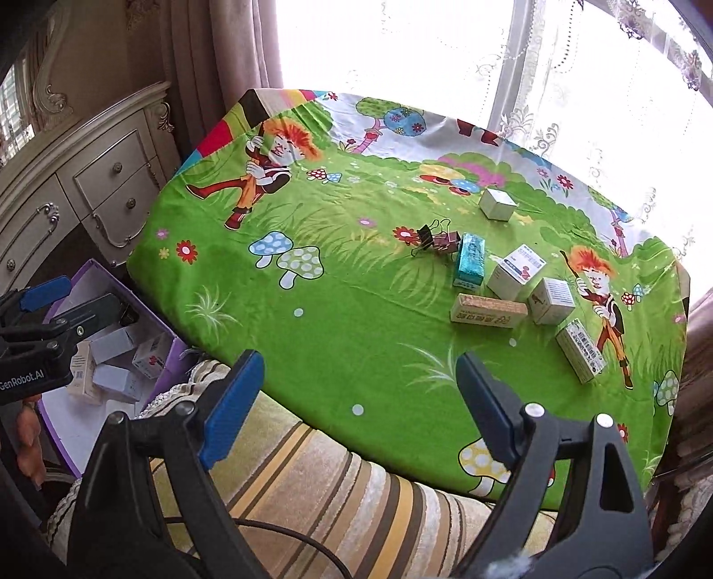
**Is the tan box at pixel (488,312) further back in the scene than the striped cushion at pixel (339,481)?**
Yep.

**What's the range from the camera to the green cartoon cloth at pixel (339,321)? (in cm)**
26.8 cm.

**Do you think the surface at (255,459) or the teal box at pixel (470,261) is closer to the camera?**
The surface at (255,459).

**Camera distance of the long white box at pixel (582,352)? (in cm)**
22.3 cm.

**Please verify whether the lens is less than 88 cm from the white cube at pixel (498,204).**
Yep.

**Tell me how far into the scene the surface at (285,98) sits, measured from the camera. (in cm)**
45.6 cm.

